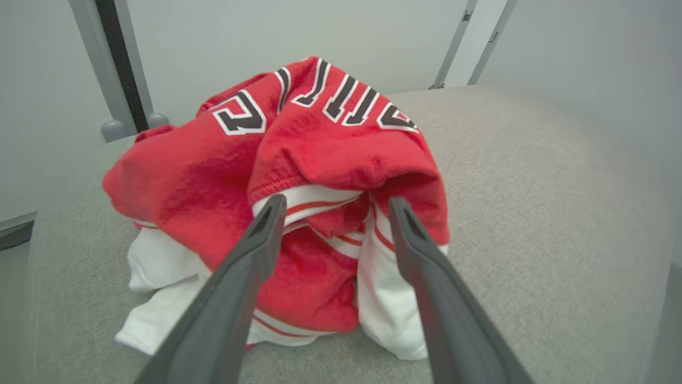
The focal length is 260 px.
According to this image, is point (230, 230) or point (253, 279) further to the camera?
point (230, 230)

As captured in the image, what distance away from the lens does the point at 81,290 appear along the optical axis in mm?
174

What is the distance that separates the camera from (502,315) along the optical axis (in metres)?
0.199

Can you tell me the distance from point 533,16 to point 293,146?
1.029m

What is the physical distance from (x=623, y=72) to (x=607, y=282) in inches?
29.62

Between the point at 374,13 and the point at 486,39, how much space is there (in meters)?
0.471

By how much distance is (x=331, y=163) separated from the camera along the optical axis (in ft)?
0.415

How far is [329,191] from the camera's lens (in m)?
0.136

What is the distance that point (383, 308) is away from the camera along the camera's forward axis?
136 mm

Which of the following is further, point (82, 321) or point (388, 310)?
point (82, 321)

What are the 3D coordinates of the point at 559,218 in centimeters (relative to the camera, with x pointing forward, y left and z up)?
(29.5, -25.8, -3.1)

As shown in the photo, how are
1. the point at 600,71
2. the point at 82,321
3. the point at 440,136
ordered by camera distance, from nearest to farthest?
the point at 82,321
the point at 440,136
the point at 600,71

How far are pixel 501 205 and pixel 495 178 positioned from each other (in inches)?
1.87

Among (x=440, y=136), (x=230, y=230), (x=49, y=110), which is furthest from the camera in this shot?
(x=49, y=110)

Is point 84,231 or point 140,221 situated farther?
point 84,231

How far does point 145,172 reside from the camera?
115 mm

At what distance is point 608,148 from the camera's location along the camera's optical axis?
1.616ft

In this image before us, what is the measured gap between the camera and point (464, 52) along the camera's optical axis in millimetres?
965

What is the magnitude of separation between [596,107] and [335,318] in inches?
38.81

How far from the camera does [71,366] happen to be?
14.5cm

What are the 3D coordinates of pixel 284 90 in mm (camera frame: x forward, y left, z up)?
(143, 30, 55)

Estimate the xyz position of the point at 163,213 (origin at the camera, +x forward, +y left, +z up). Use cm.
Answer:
(11.7, 8.0, -1.0)

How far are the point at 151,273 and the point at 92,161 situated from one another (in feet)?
0.695
